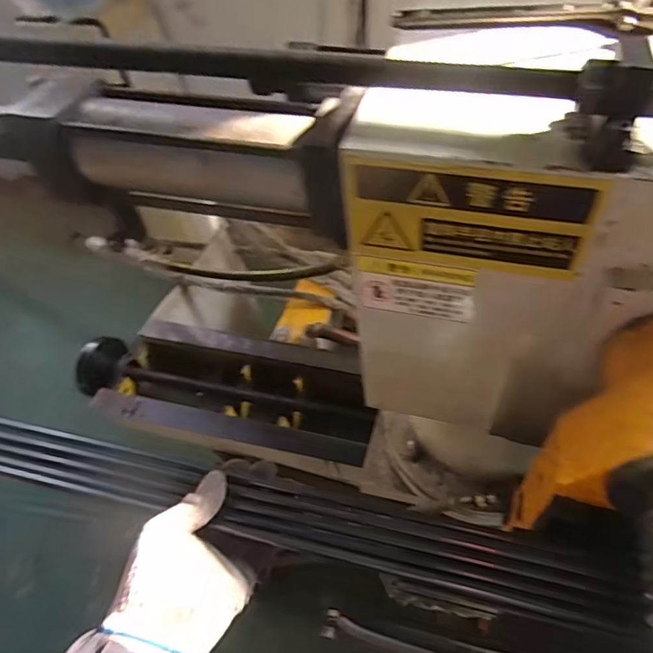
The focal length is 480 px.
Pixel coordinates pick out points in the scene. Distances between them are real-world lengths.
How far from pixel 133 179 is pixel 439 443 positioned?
1.946 feet

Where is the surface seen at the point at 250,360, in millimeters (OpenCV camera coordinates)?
(-174, 85, 1173)

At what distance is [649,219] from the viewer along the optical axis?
13.17 inches

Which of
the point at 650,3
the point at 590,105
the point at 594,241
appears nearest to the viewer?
the point at 590,105

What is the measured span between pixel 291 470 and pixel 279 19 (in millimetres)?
1439

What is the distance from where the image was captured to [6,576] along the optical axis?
146.9 centimetres

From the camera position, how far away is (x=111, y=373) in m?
1.213

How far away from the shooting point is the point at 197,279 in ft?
4.530

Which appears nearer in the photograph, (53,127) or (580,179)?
(580,179)

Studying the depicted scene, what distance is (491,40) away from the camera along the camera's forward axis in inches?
18.90

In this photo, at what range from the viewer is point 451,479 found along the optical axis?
803mm

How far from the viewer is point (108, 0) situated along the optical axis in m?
1.650

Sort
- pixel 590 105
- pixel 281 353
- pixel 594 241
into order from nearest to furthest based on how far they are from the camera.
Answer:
pixel 590 105 < pixel 594 241 < pixel 281 353

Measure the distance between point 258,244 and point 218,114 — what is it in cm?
104.2

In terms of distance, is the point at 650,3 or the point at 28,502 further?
the point at 28,502

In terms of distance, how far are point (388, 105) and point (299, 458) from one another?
2.709 ft

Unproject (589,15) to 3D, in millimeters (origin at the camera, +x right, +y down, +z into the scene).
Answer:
(272, -320, 475)

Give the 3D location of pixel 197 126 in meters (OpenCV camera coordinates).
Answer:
(-0.123, -0.195, 0.494)

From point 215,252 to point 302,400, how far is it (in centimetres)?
52.0

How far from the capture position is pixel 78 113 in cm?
52.5

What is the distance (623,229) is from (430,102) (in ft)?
0.639

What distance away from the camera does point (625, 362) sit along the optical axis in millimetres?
375

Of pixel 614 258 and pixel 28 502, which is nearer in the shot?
pixel 614 258
